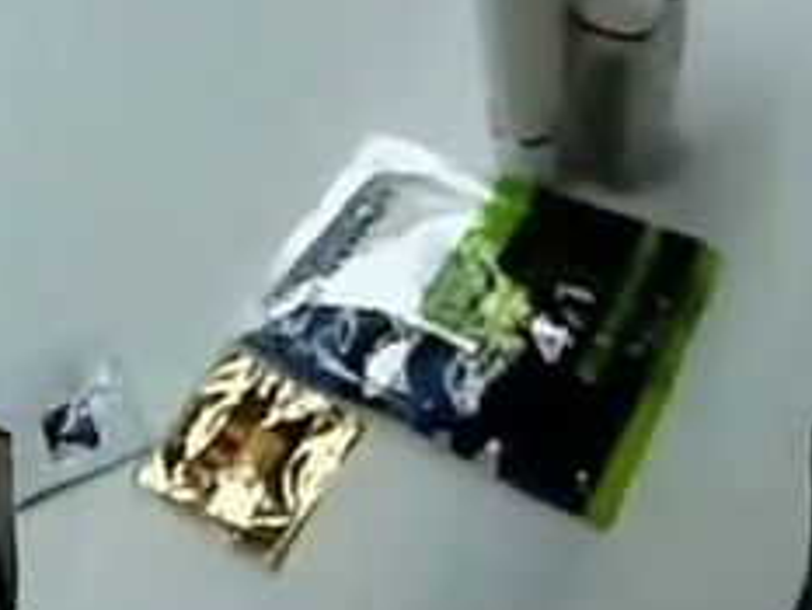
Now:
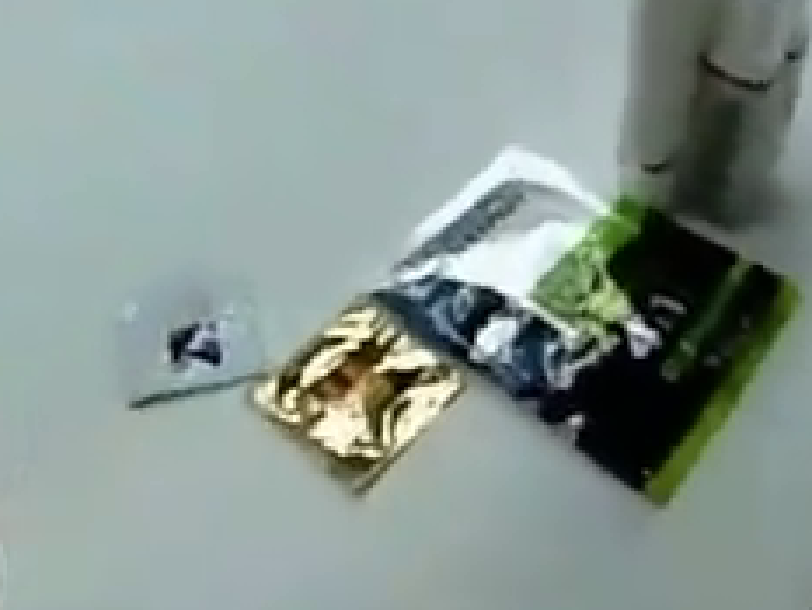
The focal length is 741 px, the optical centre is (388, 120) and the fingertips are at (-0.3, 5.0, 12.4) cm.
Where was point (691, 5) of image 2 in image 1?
out of view
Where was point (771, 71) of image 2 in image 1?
[653, 15]
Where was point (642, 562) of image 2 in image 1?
[593, 596]
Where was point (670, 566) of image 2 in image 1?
[624, 594]
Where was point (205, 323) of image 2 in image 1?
[76, 400]
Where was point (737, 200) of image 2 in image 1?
[632, 159]
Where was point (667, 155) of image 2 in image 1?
[546, 127]
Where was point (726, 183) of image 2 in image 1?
[618, 144]
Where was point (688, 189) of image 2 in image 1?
[575, 158]
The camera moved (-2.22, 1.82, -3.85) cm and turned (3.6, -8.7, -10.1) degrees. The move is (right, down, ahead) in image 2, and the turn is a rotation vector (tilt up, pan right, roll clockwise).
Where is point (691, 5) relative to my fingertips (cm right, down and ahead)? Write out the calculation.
Match in image 1: out of view, so can't triangulate
Depth by eye ≈ 25.7 cm
Right of the camera ≈ 11.3 cm
Down from the camera ≈ -4.3 cm
Offset = (right, down, depth) - fingertips = (11.3, -4.3, 25.7) - (-0.3, 5.0, 12.4) = (11.6, -9.3, 13.3) cm
Would the fingertips close on that exact spot? no
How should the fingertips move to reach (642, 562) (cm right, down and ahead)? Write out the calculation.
Match in image 1: (593, 596)
Lens distortion: too large to triangulate
Depth by eye ≈ 20.2 cm
Right of the camera ≈ 8.4 cm
Down from the camera ≈ 14.6 cm
Offset = (right, down, depth) - fingertips = (8.4, 14.6, 20.2) - (-0.3, 5.0, 12.4) = (8.7, 9.6, 7.8) cm
Would the fingertips close on that exact spot? no
